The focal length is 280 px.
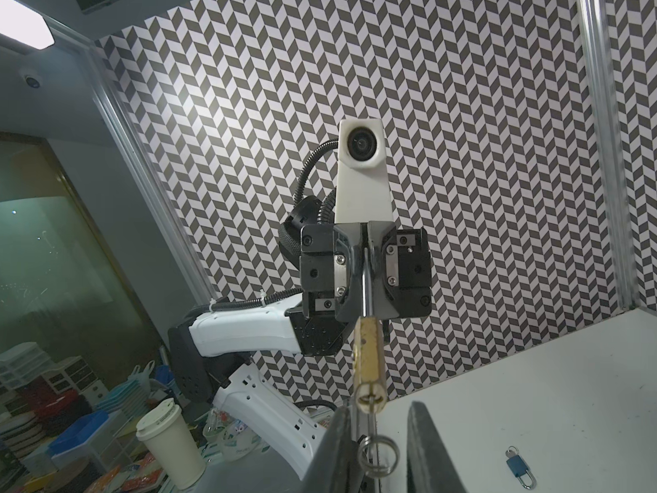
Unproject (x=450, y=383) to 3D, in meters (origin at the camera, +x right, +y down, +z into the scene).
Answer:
(0.301, 0.315, 0.639)

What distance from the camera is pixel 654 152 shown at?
48.6cm

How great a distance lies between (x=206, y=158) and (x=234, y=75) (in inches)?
6.84

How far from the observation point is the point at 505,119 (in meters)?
0.588

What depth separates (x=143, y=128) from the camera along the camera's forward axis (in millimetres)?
677

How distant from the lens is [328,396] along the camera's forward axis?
75.8cm

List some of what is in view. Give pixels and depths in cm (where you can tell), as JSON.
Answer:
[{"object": "blue padlock", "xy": [518, 467], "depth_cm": 40.0}, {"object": "key ring", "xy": [377, 449]}]

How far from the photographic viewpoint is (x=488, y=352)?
2.281ft

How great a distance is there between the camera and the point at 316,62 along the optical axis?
612 millimetres

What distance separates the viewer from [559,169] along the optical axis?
595mm

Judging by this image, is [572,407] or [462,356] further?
[462,356]

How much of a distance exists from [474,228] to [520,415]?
0.383m

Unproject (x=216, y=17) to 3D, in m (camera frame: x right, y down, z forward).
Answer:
(-0.212, -0.423, 0.622)

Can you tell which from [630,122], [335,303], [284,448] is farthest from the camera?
[630,122]

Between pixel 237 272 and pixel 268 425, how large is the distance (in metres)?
0.367

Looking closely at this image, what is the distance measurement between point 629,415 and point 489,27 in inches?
28.89

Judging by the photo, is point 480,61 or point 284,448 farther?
point 480,61

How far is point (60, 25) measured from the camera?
60.7cm
